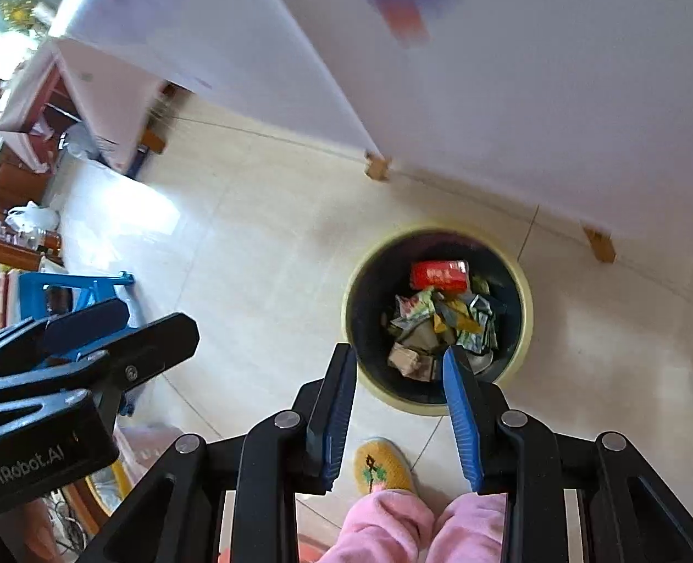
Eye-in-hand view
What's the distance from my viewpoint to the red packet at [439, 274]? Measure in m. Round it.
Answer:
0.49
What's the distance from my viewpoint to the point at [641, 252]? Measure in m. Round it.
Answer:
0.47
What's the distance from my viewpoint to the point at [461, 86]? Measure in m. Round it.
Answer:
0.08
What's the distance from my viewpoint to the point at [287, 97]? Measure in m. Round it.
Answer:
0.15
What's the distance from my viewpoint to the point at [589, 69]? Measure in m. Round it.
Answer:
0.05
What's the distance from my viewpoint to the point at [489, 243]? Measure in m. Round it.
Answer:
0.37
